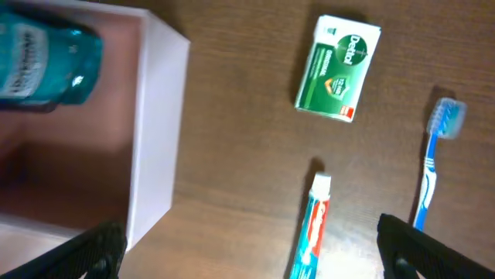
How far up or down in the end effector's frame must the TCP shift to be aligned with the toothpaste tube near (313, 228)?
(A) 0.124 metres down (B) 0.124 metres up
(A) 0.124 metres down

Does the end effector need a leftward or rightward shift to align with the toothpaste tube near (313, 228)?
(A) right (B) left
(A) right

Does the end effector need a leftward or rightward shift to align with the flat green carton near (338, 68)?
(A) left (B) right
(B) right

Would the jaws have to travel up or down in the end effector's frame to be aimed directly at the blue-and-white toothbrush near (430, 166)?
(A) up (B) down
(B) down

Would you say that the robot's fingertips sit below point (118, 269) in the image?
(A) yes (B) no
(B) no

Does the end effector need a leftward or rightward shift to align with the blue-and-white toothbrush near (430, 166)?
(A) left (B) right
(B) right

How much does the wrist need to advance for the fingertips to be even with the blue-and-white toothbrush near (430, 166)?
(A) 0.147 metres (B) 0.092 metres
(A) 0.147 metres

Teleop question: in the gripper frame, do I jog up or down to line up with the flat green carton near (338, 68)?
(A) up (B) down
(A) up

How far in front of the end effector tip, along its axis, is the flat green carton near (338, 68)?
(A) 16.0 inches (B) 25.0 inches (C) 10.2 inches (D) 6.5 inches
(D) 6.5 inches

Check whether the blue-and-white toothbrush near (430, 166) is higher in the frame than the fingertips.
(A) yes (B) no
(A) yes

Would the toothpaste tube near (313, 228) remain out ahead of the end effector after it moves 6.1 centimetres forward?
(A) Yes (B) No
(A) Yes

